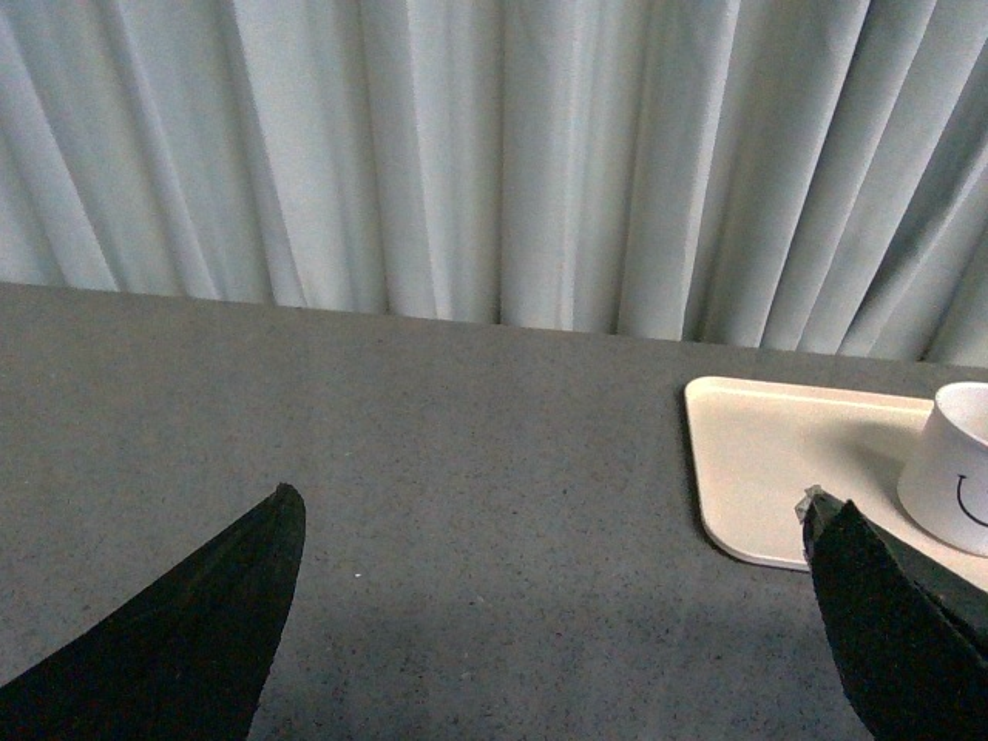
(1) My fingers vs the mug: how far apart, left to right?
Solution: Right by 28.7 cm
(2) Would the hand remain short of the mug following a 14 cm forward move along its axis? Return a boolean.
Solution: True
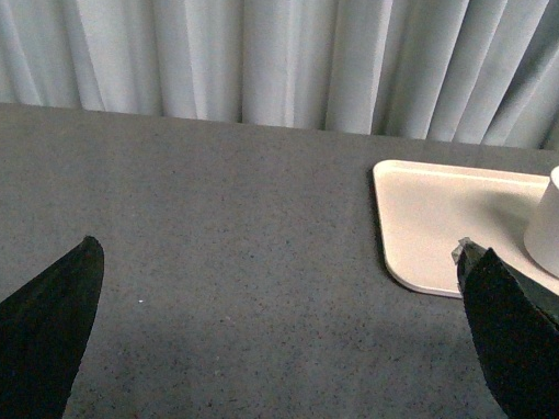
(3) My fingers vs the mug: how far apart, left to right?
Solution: Right by 28.6 cm
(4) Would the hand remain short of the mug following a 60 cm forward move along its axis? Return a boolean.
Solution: False
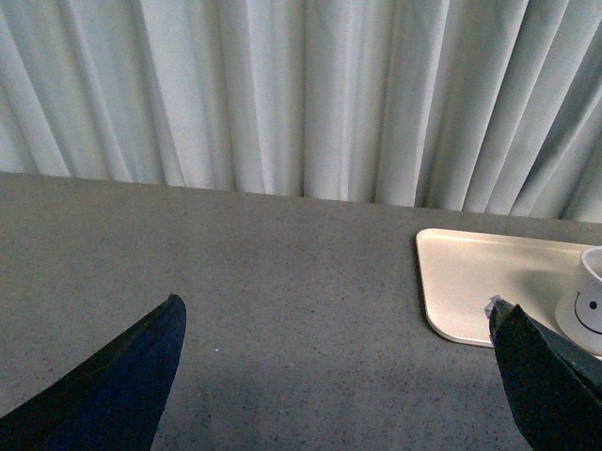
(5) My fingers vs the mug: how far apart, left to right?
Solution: Right by 28.7 cm
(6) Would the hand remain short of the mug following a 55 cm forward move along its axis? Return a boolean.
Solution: False
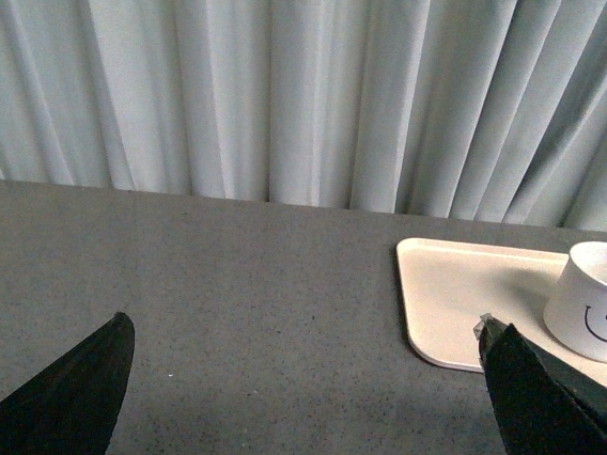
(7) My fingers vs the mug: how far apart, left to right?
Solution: Right by 28.7 cm
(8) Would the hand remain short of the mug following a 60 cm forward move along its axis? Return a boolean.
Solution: False
